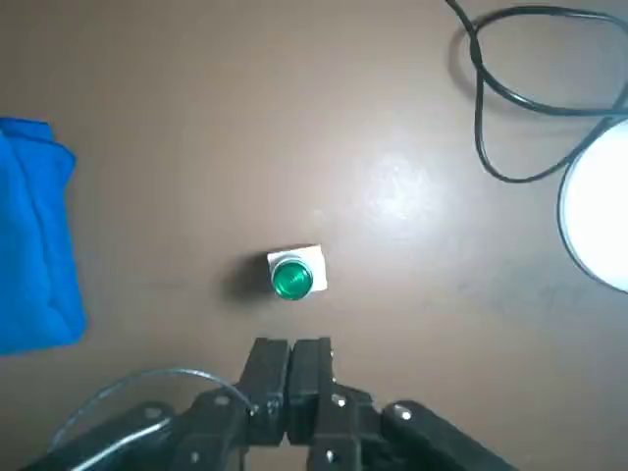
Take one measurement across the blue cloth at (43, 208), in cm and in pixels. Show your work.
True span ≈ 17.5 cm
Edges: (43, 122), (43, 348)
Apparent span = 348 - 122 = 226 px
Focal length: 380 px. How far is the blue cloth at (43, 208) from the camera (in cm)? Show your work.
Distance = focal length · true span / apparent span = 380 · 17.5 / 226 = 29.4 cm
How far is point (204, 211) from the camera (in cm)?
30.1
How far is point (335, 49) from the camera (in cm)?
28.8
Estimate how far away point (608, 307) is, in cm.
30.4
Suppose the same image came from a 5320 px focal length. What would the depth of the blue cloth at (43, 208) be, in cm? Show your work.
Distance = focal length · true span / apparent span = 5320 · 17.5 / 226 = 411.9 cm
